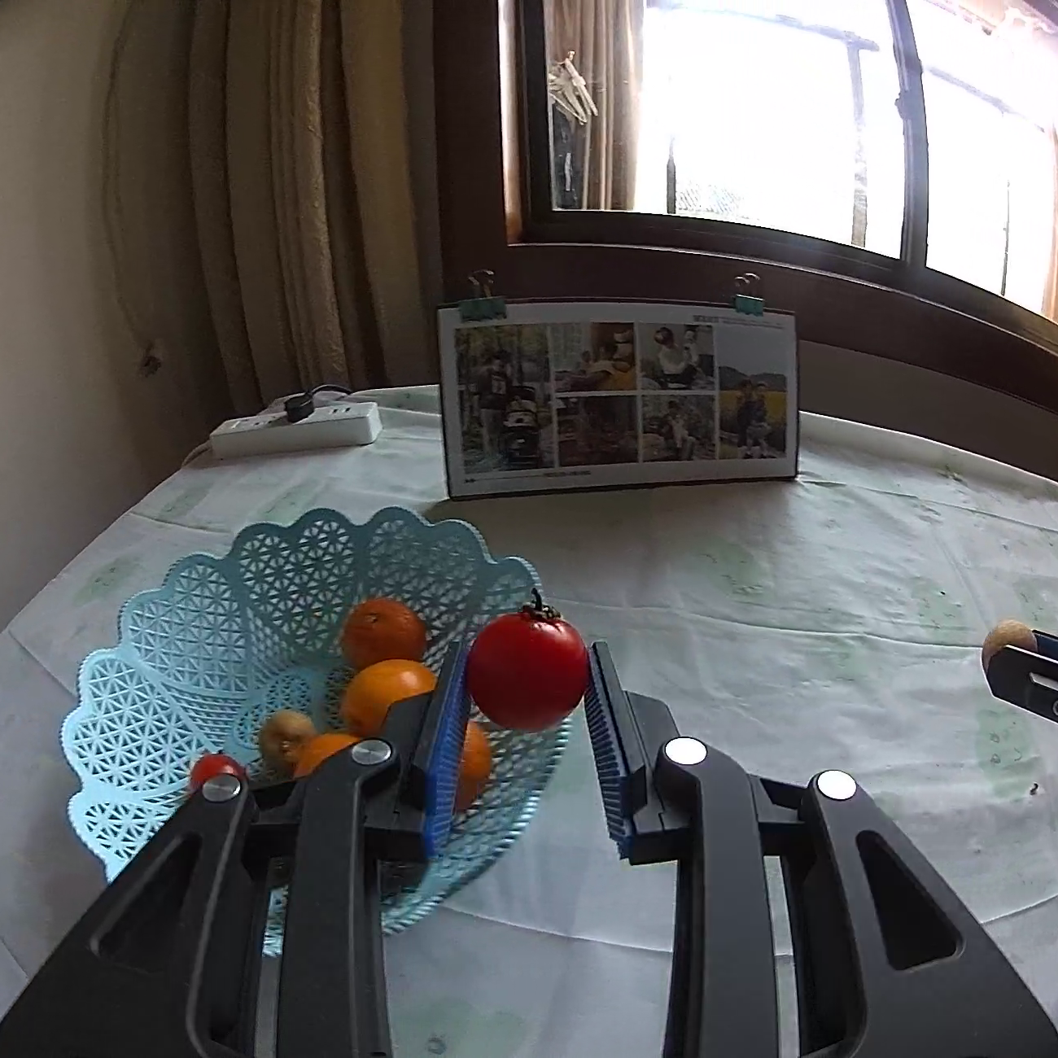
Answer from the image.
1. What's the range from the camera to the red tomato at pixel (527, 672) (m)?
I'd say 0.10 metres.
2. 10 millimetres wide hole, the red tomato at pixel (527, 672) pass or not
No.
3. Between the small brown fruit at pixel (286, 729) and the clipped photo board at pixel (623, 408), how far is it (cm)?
They're about 30 centimetres apart.
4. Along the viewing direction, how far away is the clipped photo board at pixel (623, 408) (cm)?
Roughly 36 centimetres.
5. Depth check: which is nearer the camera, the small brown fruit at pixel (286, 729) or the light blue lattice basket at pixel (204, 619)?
The nearer one is the small brown fruit.
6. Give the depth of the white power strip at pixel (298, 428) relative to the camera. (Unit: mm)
Maybe 447 millimetres.
